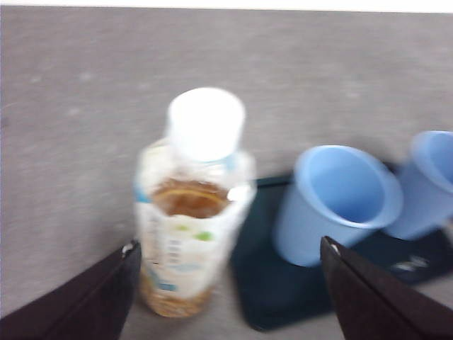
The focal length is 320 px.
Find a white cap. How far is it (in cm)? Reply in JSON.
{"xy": [207, 116], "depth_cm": 13.8}
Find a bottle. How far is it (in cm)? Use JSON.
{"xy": [195, 187], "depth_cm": 15.8}
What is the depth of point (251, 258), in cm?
32.8
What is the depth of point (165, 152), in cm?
15.8
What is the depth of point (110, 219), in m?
0.334
